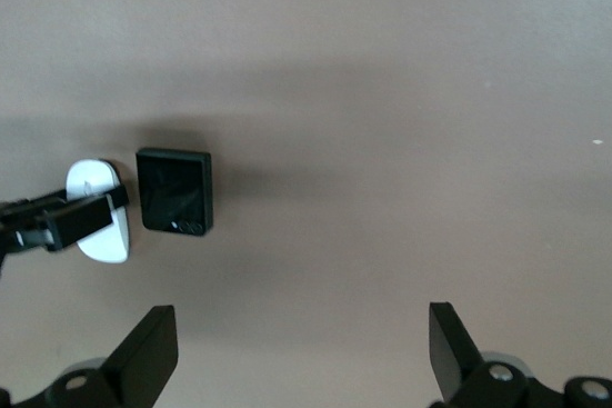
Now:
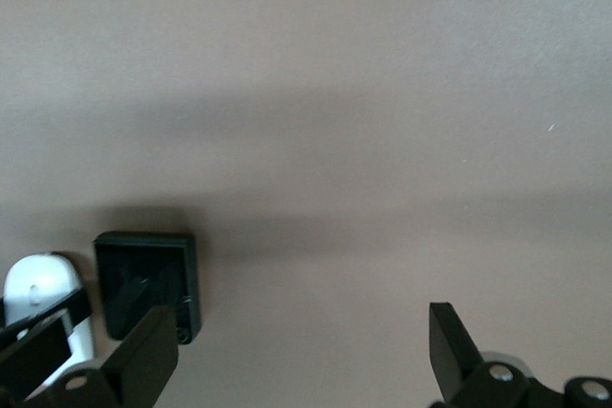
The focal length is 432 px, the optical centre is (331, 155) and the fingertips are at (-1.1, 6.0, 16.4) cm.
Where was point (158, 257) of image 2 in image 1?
[183, 166]
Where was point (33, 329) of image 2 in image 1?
[84, 201]
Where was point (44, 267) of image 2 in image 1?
[94, 168]
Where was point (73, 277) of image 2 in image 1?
[115, 177]
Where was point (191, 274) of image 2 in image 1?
[207, 181]
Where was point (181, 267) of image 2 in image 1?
[200, 174]
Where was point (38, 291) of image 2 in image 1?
[90, 184]
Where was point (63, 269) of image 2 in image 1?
[108, 171]
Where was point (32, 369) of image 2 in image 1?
[81, 222]
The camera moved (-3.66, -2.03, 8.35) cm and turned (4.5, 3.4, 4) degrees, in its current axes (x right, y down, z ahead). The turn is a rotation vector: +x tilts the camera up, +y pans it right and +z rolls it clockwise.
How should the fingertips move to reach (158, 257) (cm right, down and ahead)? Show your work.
Same point in image 1: (183, 166)
Lens distortion: small
With the camera's turn undone = (183, 166) rotated by (-4.5, -3.4, -4) degrees = (155, 212)
Shift in y = 212 − 257 = -45 px
Pixels from centre = 212 − 155 = 57 px
Depth = (focal length × move down − pixels from centre × move ahead) / shift = (432 × (-2.03) − 57 × 8.35) / (-45) = (-876.96 − 475.95) / (-45) = -1352.91 / (-45) = 30.1 cm
Right of the camera = (x − centre x) × depth / focal length = (158 − 331) × 30.1 / 432 = -12.1 cm
Down from the camera = (y − centre y) × depth / focal length = (257 − 155) × 30.1 / 432 = 7.1 cm
From the fingertips = (right, down, depth) − fingertips = (-12.1, 7.1, 30.1) − (-1.1, 6.0, 16.4) = (-11.0, 1.1, 13.7) cm
Would closing now pinch that exact spot? no
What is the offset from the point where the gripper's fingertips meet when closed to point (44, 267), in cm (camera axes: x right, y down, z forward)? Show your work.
Same point in image 1: (94, 168)
Lens distortion: small
With the camera's turn undone = (94, 168) rotated by (-4.5, -3.4, -4) degrees = (60, 221)
Shift in y = 221 − 267 = -46 px
Pixels from centre = 221 − 155 = 66 px
Depth = (focal length × move down − pixels from centre × move ahead) / shift = (432 × (-2.03) − 66 × 8.35) / (-46) = (-876.96 − 551.1) / (-46) = -1428.06 / (-46) = 31.0 cm
Right of the camera ≈ -20.8 cm
Down from the camera ≈ 8.2 cm
From the fingertips = (right, down, depth) − fingertips = (-20.8, 8.2, 31.0) − (-1.1, 6.0, 16.4) = (-19.7, 2.2, 14.6) cm
Would closing now pinch that exact spot? no
